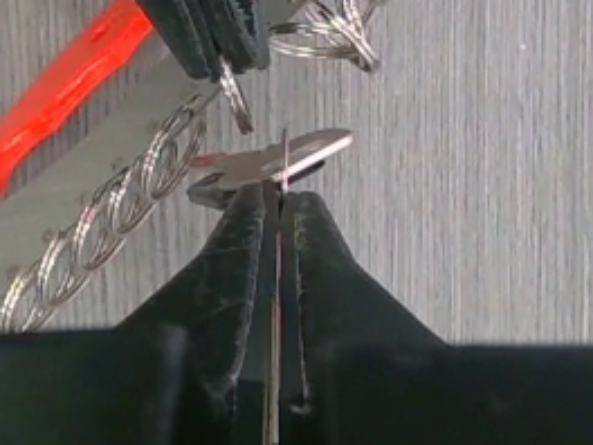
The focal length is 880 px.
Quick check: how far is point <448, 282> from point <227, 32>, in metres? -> 0.175m
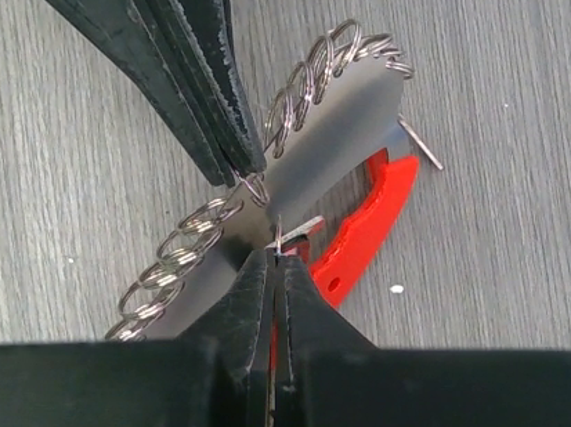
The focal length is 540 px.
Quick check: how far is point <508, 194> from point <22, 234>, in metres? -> 0.204m
